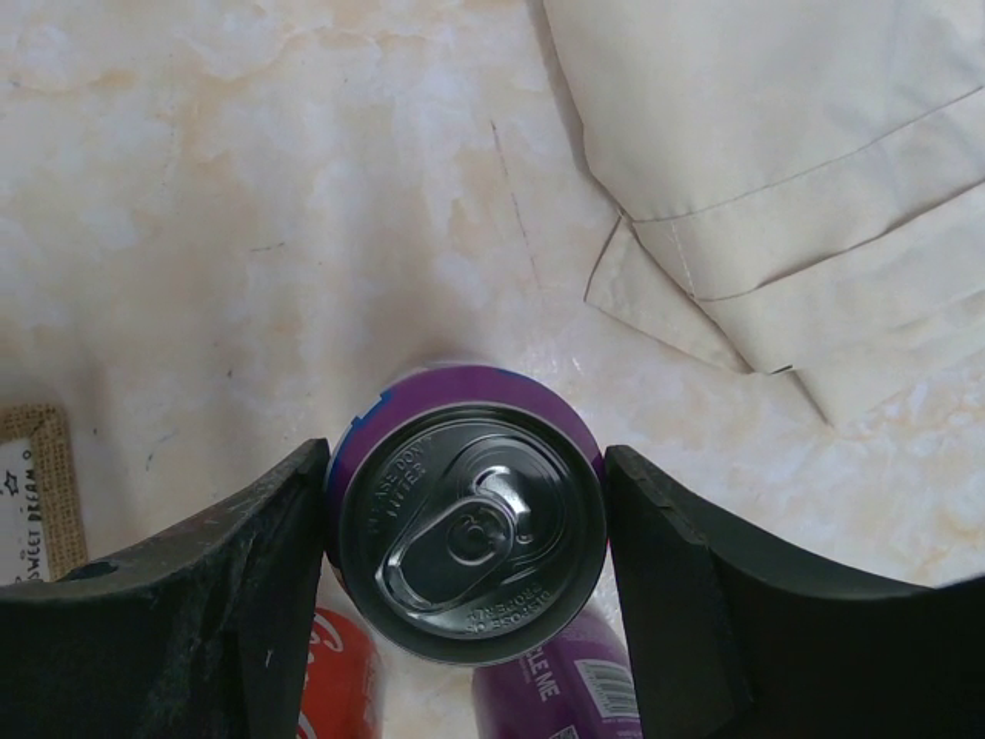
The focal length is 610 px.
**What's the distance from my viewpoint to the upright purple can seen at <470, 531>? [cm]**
about 12.3 cm

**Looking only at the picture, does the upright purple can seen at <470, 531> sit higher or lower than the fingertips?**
lower

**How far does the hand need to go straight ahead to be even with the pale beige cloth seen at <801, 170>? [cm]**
about 10.8 cm

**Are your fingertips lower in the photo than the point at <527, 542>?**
no

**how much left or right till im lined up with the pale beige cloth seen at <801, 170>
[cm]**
11.2 cm to the right

